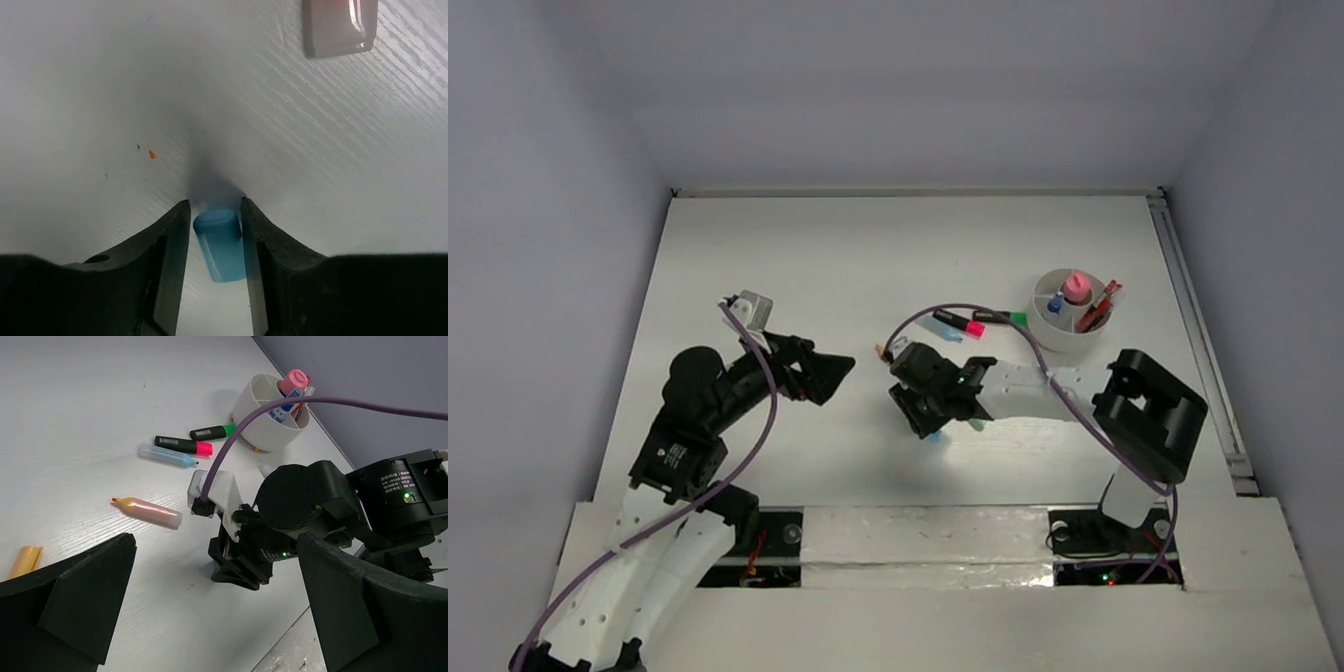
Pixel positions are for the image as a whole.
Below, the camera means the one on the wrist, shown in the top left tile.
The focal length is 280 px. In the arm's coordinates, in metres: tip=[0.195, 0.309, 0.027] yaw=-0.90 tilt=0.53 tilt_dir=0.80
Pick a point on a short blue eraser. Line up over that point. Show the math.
Short blue eraser: pixel (221, 245)
Where the gripper would land: (215, 205)
Error right in the picture ≈ 0.004 m
Error up in the picture ≈ -0.015 m
Picture right, in the arm's axes = (cos(yaw), sin(yaw)) = (cos(-0.90), sin(-0.90)) = (0.622, -0.783)
Picture up, in the arm's axes = (-sin(yaw), cos(yaw)) = (0.783, 0.622)
Move = error right · picture right + error up · picture up = 0.004 · (0.622, -0.783) + (-0.015) · (0.783, 0.622) = (-0.009, -0.012) m
New position = tip + move = (0.195, 0.309) + (-0.009, -0.012) = (0.186, 0.297) m
Distance to move = √((-0.009)² + (-0.012)²) = 0.015 m
Lined up before the move (within 0.02 m)? 0.015 < 0.02, so yes
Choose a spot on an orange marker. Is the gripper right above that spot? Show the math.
Orange marker: pixel (340, 28)
Where the gripper would land: (215, 205)
Error right in the picture ≈ 0.052 m
Error up in the picture ≈ 0.083 m
Picture right, in the arm's axes = (cos(yaw), sin(yaw)) = (cos(-0.90), sin(-0.90)) = (0.622, -0.783)
Picture up, in the arm's axes = (-sin(yaw), cos(yaw)) = (0.783, 0.622)
Move = error right · picture right + error up · picture up = 0.052 · (0.622, -0.783) + 0.083 · (0.783, 0.622) = (0.097, 0.011) m
New position = tip + move = (0.195, 0.309) + (0.097, 0.011) = (0.292, 0.320) m
Distance to move = √(0.097² + 0.011²) = 0.098 m
Lined up (within 0.02 m)? 0.098 ≥ 0.02, so no
